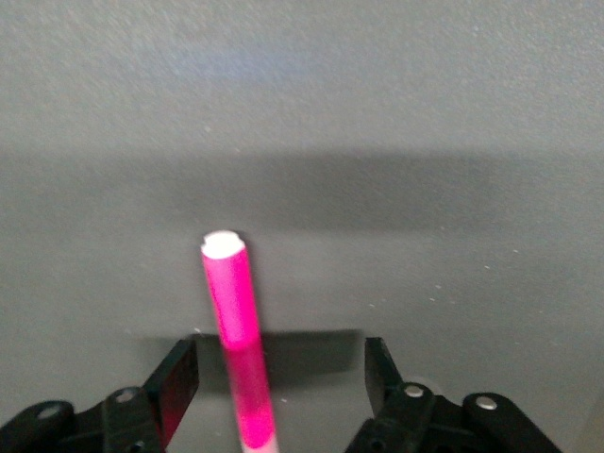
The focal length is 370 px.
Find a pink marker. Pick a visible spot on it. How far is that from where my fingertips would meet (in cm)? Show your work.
Where the fingertips would meet: at (281, 368), depth ~ 16.4 cm
Pink marker: at (233, 326), depth ~ 13.9 cm
Forward = object depth - fingertip depth = 13.9 - 16.4 = -2.5 cm
Right of the fingertips ~ -1.7 cm
Down from the fingertips ~ -2.6 cm
Straight-line distance = sqrt(forward**2 + right**2 + down**2) = sqrt((-2.5)**2 + (-1.7)**2 + (-2.6)**2) = 4.0 cm
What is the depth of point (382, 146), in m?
0.13
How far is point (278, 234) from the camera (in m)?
0.14
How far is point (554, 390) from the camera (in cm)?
16.9
